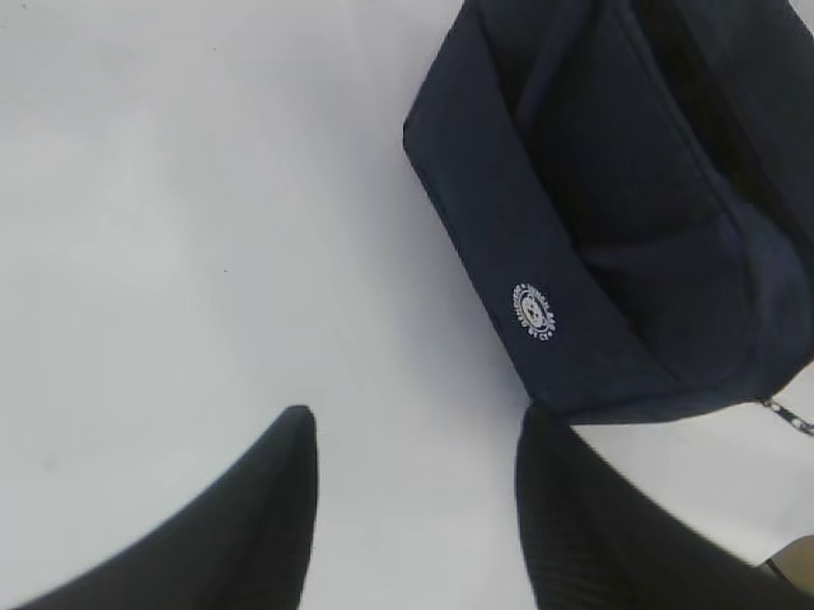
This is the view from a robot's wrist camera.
**sideways offset the bag near (611, 216) vs gripper
A. left 3.2 inches
B. right 3.2 inches**
B

**How far ahead, along the approach direction, is the bag near (611, 216) from the gripper fingers?
A. 9.9 inches
B. 6.0 inches**
B

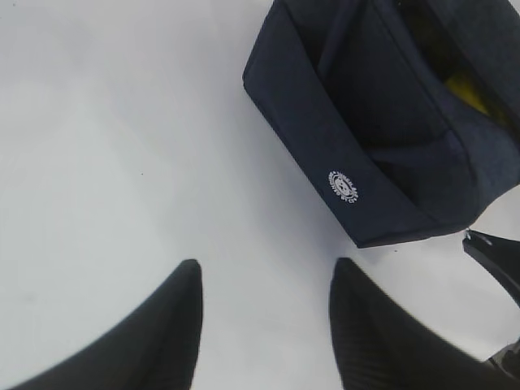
**sideways offset the small round white emblem vs gripper
A. left 2.6 inches
B. right 2.6 inches**
B

**How far ahead, along the approach direction, is the small round white emblem from the gripper fingers?
A. 8.5 inches
B. 0.8 inches
C. 3.9 inches
D. 1.8 inches**
A

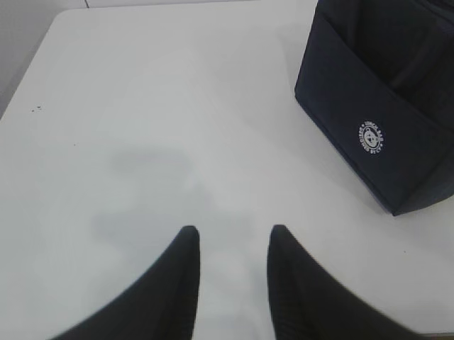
**sideways offset the lunch bag near (383, 106) vs gripper
A. right 5.2 inches
B. left 5.2 inches**
A

**How far ahead, along the approach direction, is the lunch bag near (383, 106) from the gripper fingers?
A. 4.4 inches
B. 7.9 inches**
B

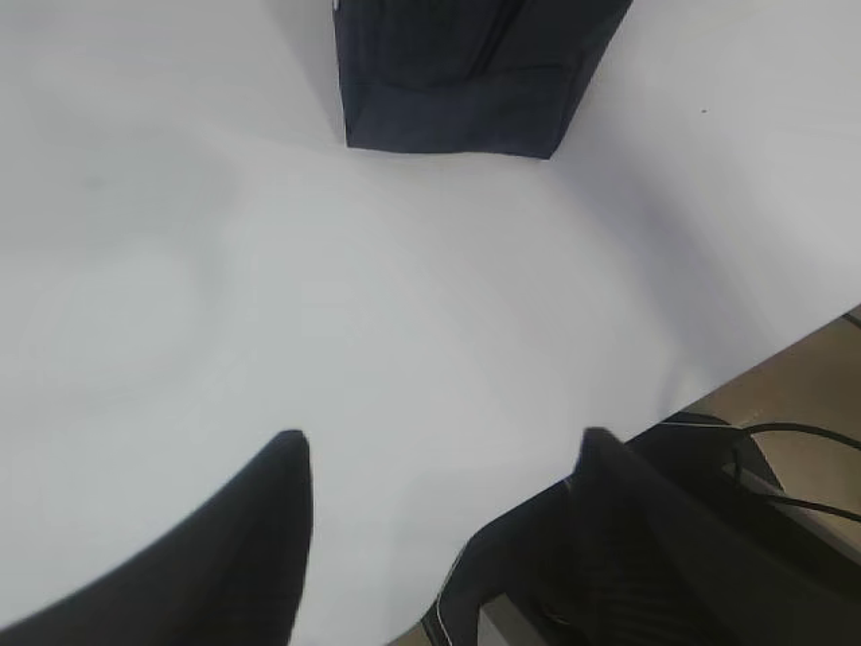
**sideways offset the lunch bag near (464, 74) vs gripper
(in inches)**
right 0.5 inches

**How far ahead, along the approach direction, is the lunch bag near (464, 74) from the gripper fingers?
A. 4.7 inches
B. 8.5 inches**
B

